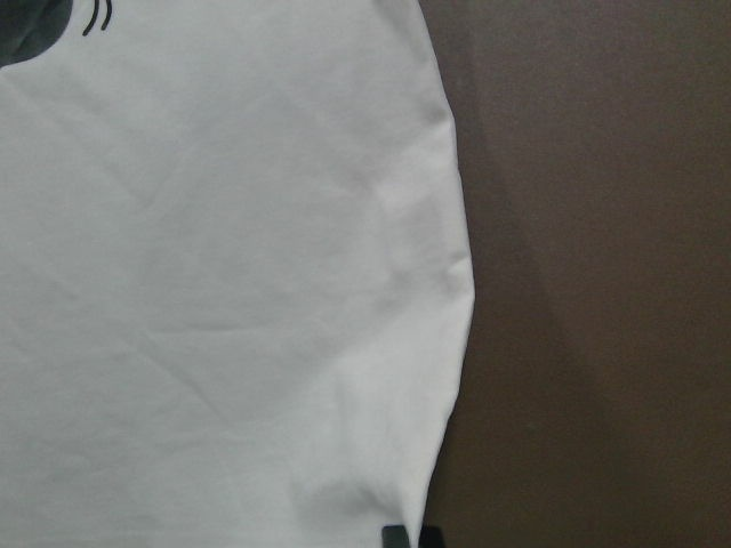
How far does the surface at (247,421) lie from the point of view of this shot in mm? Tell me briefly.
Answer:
The camera is 232 mm from the surface at (247,421).
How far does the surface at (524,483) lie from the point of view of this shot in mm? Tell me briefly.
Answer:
The camera is 211 mm from the surface at (524,483).
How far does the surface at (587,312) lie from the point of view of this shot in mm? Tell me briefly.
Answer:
The camera is 208 mm from the surface at (587,312).
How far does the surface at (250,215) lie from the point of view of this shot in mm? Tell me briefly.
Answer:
The camera is 233 mm from the surface at (250,215).
